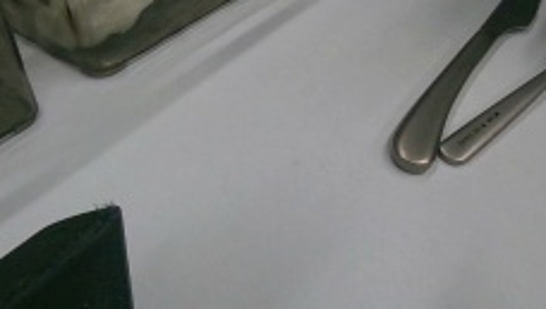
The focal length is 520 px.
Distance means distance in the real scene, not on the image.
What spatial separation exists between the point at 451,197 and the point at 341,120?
5.6 centimetres

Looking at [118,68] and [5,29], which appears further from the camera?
[118,68]

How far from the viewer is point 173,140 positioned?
207mm

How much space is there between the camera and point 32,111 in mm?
209

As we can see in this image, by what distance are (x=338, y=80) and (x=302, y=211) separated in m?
0.08

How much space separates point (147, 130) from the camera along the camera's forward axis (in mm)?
210

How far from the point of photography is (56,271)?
73 mm

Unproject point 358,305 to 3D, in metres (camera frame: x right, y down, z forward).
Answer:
(0.027, 0.047, 0.157)

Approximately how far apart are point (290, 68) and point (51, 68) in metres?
0.10

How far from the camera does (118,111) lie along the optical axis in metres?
0.22

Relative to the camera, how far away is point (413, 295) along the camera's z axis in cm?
16.0

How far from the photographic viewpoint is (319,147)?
0.677ft

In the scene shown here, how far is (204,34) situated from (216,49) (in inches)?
0.50

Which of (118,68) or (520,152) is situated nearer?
(520,152)

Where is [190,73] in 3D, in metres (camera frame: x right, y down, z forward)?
(-0.035, -0.035, 0.237)

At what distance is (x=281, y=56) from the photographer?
0.816 feet

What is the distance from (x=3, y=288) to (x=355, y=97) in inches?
7.14

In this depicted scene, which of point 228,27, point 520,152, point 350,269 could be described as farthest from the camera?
point 228,27

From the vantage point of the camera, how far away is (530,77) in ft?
0.81

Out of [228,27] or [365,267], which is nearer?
[365,267]

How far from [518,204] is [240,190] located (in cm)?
10.5

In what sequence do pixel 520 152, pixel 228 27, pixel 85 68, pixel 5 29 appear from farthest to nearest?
pixel 228 27
pixel 85 68
pixel 520 152
pixel 5 29

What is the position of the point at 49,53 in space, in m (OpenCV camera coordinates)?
(-0.096, -0.043, 0.241)
